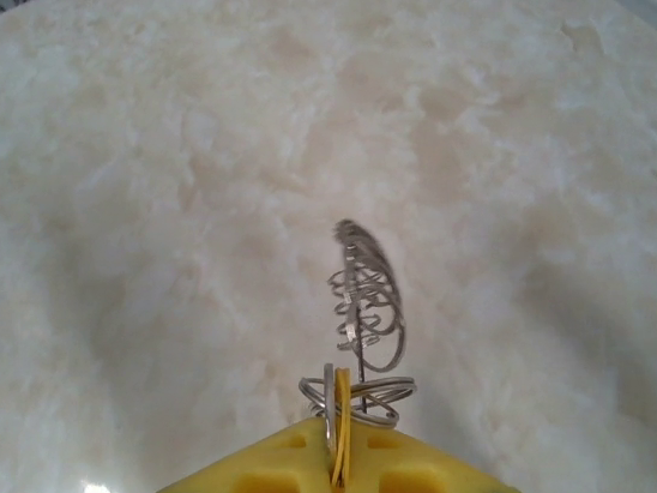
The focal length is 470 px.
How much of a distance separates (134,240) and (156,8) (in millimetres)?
254

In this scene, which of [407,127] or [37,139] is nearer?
[407,127]

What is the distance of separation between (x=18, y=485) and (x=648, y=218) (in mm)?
455

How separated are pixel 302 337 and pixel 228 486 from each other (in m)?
0.249

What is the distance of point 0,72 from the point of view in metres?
0.447

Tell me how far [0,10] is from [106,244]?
331 millimetres

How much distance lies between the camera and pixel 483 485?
6.4 cm

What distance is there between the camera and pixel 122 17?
46.7cm

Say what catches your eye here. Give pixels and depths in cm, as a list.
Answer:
- thin yellow-orange key (339,436): 7.7 cm

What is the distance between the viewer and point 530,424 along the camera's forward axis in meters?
0.279

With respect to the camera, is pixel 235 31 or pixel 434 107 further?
pixel 235 31

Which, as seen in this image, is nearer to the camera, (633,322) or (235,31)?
(633,322)

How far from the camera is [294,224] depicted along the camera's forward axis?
0.352m

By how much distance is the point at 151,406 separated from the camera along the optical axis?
302 millimetres

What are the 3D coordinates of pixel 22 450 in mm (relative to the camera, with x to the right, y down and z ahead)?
(-195, 130, 295)

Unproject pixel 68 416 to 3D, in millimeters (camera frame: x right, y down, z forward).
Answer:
(-169, 111, 302)

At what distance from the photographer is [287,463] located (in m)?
0.071

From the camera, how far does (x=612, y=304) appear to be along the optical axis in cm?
30.7
